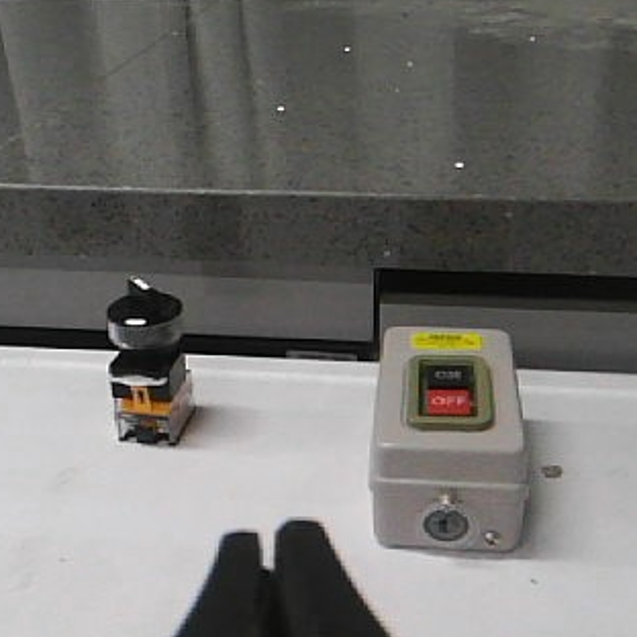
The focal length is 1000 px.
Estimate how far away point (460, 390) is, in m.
0.40
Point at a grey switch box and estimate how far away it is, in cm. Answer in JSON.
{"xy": [448, 454], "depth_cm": 37.2}
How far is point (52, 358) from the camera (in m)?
0.55
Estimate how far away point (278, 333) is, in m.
0.55
